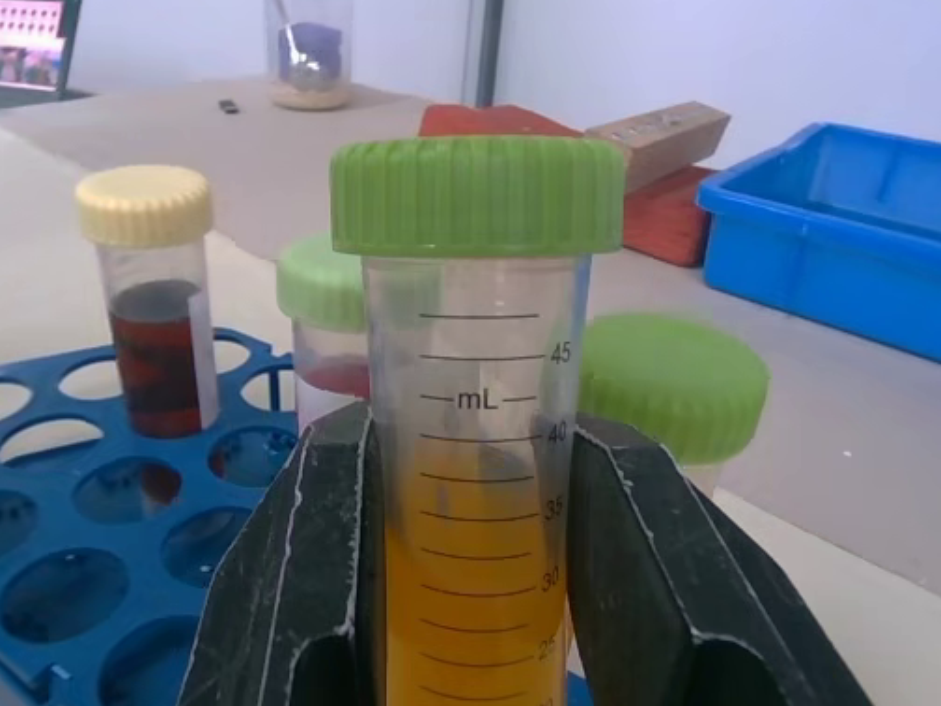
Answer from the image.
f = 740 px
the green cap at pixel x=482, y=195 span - 31 millimetres
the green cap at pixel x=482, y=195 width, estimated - 12 millimetres
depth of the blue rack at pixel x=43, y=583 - 174 millimetres
